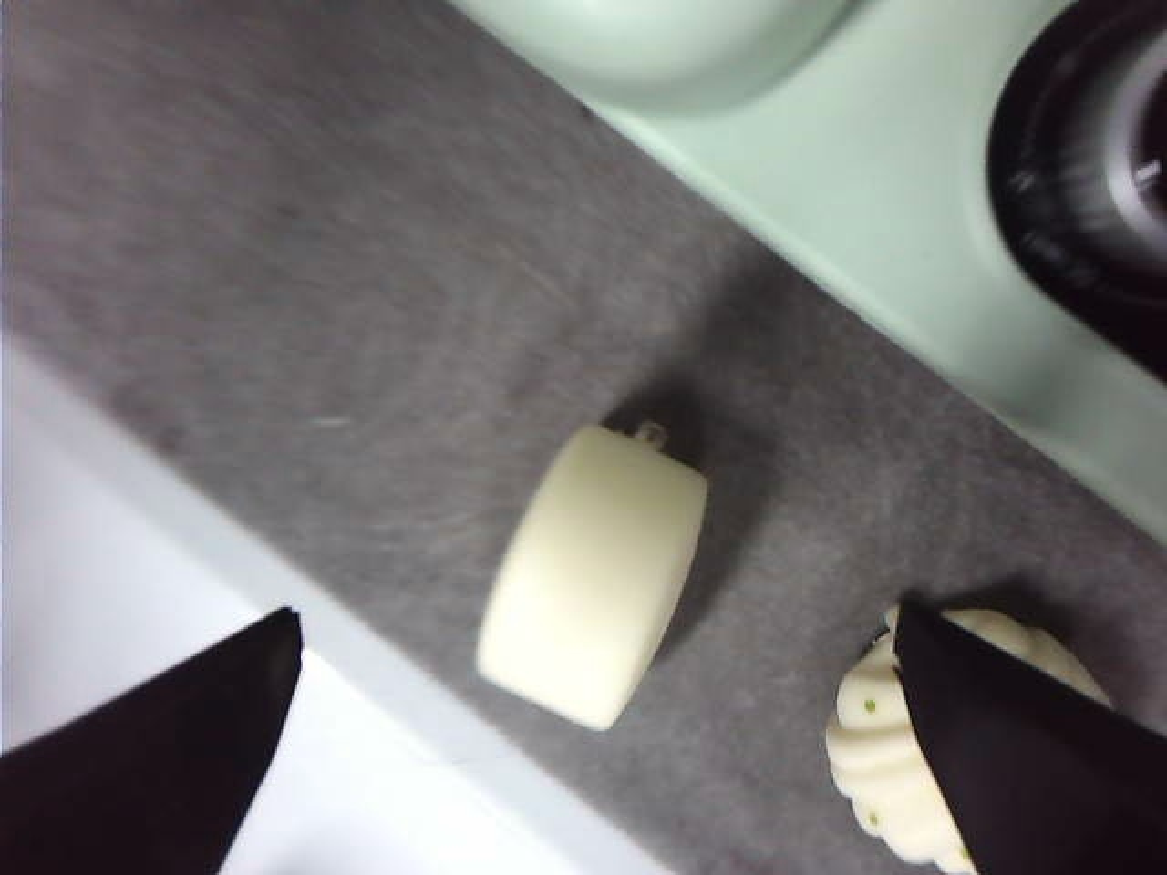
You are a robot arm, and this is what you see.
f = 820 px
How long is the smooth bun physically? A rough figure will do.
7 cm
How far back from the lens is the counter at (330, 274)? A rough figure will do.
20 cm
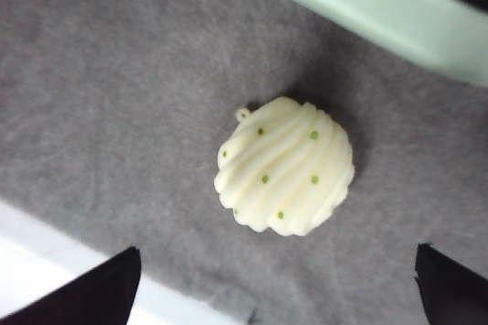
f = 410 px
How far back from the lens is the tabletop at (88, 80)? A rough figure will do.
19 cm
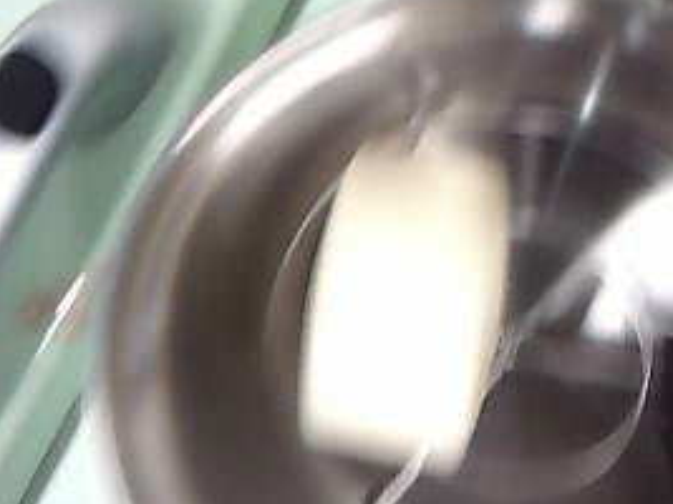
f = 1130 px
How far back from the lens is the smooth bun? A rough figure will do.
21 cm
